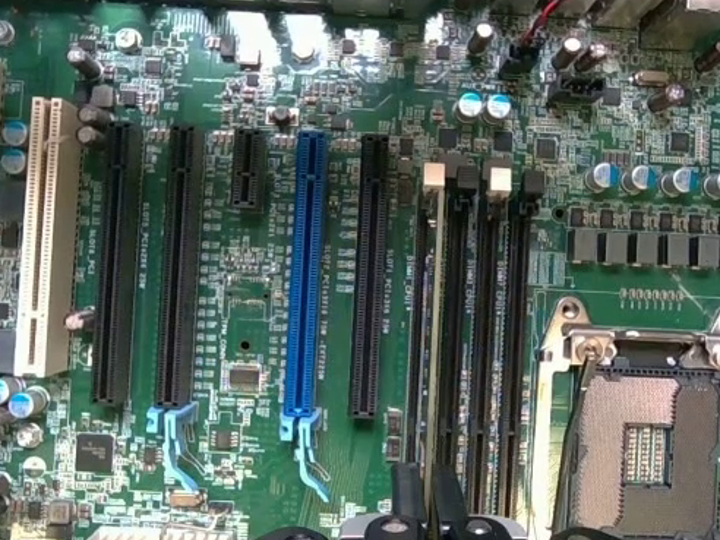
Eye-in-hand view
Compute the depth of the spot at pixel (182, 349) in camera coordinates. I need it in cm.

18.9

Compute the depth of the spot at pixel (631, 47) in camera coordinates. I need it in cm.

19.3

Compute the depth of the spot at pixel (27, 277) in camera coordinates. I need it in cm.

17.8

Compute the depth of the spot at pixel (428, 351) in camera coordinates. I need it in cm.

19.1

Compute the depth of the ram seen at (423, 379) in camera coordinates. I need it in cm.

19.1

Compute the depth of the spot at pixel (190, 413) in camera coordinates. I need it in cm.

19.0

